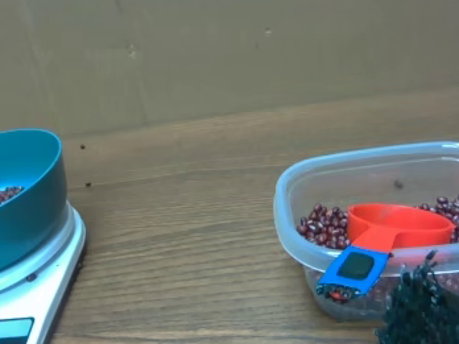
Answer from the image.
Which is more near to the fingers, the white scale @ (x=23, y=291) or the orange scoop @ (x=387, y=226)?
the orange scoop

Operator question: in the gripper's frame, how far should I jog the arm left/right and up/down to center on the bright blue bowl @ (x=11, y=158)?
left 18.4 cm and down 13.6 cm

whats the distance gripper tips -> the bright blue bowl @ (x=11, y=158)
about 39.7 cm

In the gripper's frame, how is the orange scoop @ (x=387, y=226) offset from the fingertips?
right 13.0 cm, down 9.6 cm and forward 15.6 cm

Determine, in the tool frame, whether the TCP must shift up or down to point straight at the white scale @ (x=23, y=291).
down

